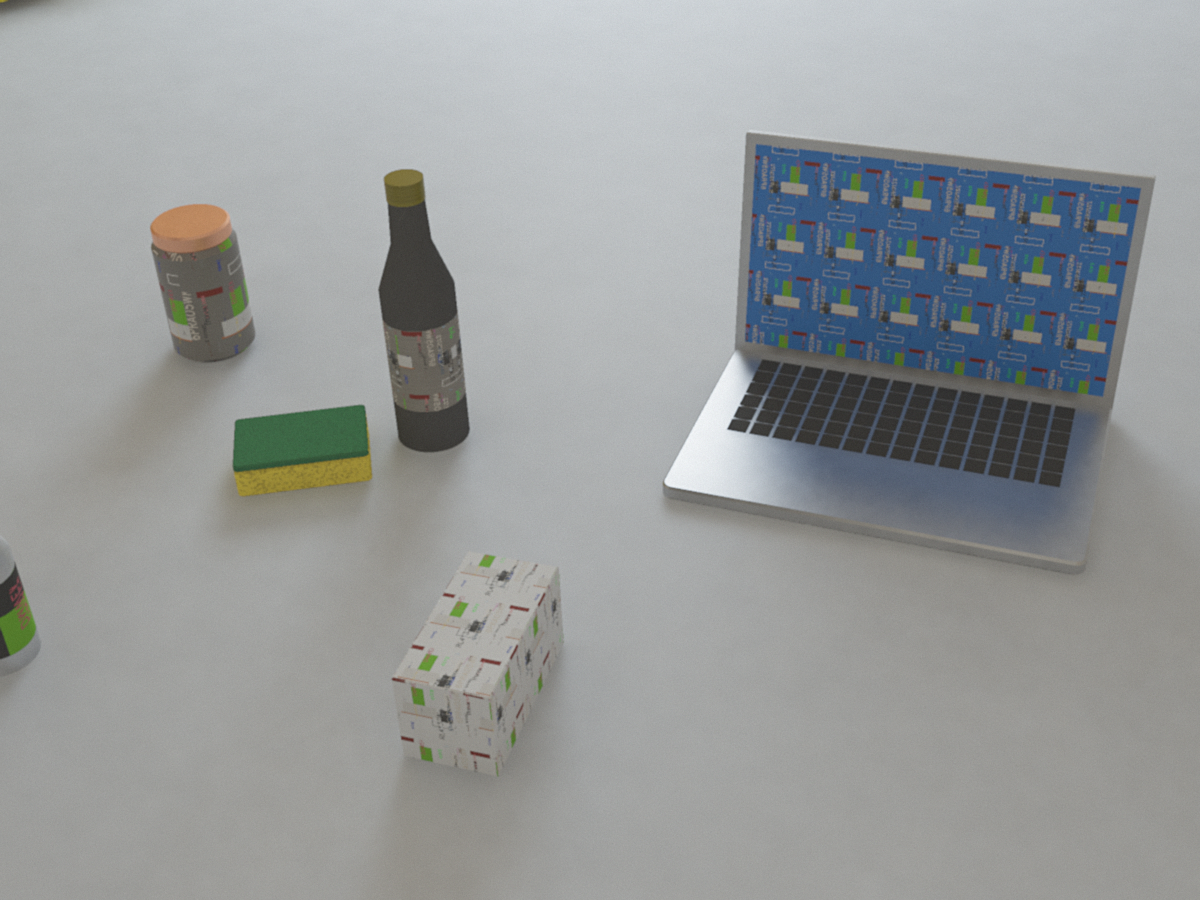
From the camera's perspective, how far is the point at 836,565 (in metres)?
1.123

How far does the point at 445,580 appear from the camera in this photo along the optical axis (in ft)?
3.691

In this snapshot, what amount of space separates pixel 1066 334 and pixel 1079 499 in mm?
155

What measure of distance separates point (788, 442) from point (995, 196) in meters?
0.252

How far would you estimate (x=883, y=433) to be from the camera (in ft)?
4.050

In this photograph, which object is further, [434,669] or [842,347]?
[842,347]

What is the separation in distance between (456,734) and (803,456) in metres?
0.399

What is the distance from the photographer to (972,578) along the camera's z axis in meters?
1.106

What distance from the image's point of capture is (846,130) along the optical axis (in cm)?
174.5

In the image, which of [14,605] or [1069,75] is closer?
[14,605]

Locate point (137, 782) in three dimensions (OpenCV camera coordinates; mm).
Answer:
(-293, 211, 974)

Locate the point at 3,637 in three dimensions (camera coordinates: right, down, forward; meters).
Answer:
(-0.404, 0.127, 1.043)

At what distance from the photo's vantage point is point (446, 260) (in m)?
1.527

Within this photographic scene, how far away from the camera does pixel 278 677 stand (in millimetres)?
1048

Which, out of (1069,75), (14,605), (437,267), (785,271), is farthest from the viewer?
(1069,75)

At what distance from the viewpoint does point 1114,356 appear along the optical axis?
4.049 ft

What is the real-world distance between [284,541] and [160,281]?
0.316 metres

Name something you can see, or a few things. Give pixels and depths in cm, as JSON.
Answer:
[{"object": "sponge", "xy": [301, 450], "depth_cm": 121.4}, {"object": "bottle", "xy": [421, 325], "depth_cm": 118.9}]
